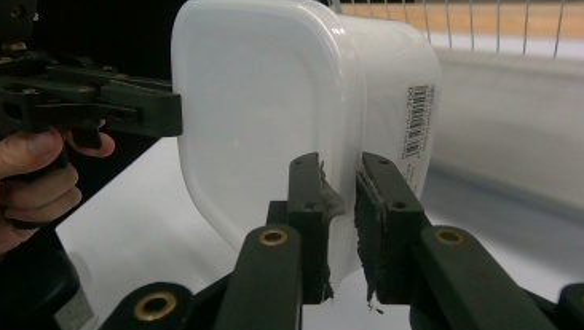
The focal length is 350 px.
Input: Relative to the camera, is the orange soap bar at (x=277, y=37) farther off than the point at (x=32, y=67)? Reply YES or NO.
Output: not in this picture
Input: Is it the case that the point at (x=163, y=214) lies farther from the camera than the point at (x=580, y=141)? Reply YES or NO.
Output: YES
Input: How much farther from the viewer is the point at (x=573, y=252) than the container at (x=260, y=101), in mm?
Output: 66mm
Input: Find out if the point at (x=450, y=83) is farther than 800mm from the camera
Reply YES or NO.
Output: NO
